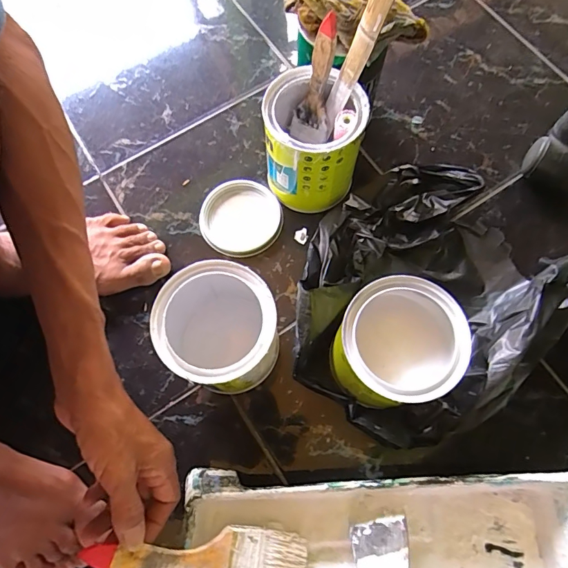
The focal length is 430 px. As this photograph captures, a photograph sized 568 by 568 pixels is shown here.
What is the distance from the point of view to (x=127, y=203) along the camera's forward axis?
53.9 centimetres

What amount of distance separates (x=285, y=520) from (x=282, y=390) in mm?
125

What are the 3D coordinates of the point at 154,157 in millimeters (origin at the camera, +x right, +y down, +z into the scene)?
(-170, -165, 561)

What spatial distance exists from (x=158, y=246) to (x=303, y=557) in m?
0.352

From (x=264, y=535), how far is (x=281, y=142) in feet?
1.179

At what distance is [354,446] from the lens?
1.448 ft

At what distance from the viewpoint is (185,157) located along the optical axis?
1.825ft

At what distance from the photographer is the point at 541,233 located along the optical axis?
0.513 m

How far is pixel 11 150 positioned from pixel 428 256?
395mm

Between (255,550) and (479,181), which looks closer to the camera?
(255,550)

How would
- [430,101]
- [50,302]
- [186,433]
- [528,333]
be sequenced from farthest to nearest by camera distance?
[430,101]
[186,433]
[528,333]
[50,302]

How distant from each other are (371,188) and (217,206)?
0.192 meters

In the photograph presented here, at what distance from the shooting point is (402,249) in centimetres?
46.8

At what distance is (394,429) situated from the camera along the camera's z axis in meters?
0.419

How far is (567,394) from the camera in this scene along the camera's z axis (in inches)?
17.94

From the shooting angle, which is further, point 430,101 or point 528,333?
point 430,101

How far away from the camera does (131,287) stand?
0.486m

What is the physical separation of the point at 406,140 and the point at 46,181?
0.433 m

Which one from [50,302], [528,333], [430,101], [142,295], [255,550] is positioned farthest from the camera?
[430,101]

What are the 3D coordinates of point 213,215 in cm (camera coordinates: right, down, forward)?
(-8.7, -8.5, 53.1)

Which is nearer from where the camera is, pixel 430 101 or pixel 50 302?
pixel 50 302

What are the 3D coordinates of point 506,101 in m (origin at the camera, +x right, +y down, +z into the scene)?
(0.297, -0.243, 0.570)

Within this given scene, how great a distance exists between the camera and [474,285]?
0.483m
